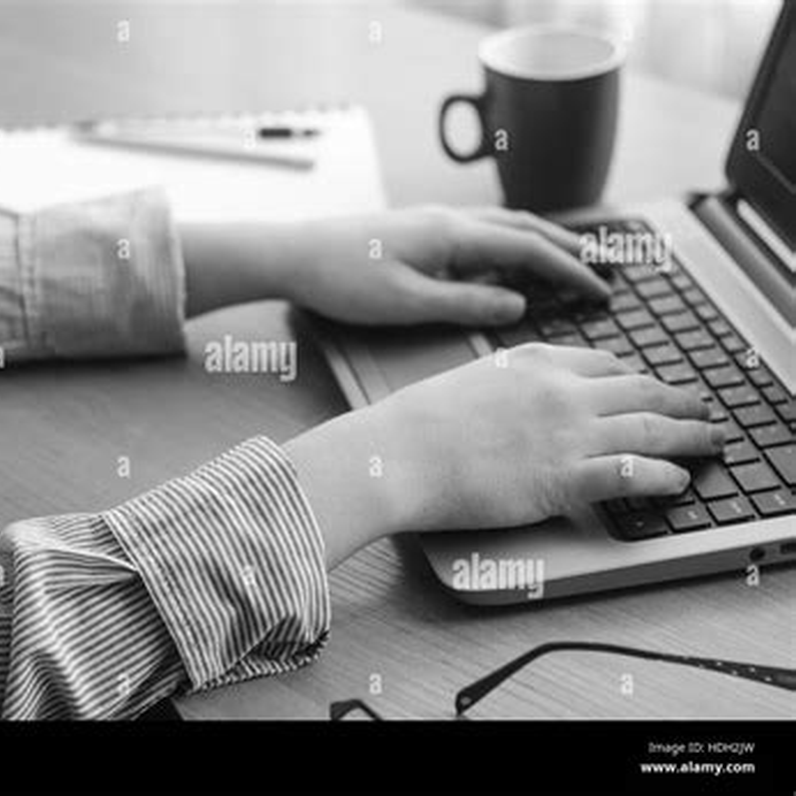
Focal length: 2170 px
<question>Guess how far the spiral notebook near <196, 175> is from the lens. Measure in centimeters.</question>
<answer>116.9</answer>
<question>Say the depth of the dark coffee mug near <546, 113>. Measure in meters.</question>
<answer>1.082</answer>
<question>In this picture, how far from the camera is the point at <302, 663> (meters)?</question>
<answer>0.855</answer>
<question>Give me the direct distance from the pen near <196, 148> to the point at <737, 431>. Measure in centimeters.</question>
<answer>39.4</answer>
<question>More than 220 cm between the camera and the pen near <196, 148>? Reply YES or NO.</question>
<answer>NO</answer>
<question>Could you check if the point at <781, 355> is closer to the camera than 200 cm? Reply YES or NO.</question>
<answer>YES</answer>
